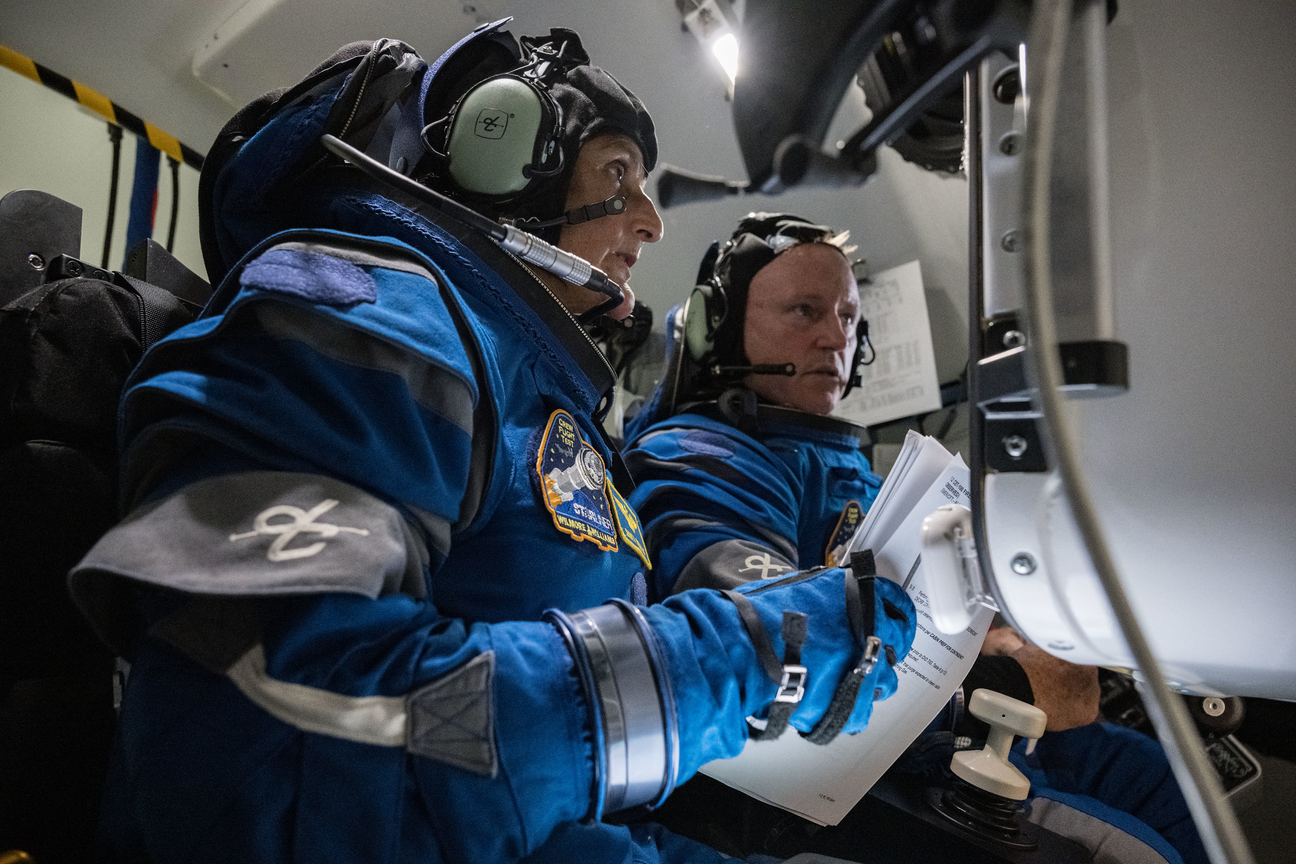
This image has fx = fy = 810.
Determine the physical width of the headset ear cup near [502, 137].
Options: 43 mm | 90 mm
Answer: 90 mm
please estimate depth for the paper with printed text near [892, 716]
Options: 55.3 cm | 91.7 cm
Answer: 55.3 cm
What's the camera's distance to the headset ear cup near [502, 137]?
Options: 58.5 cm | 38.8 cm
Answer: 58.5 cm
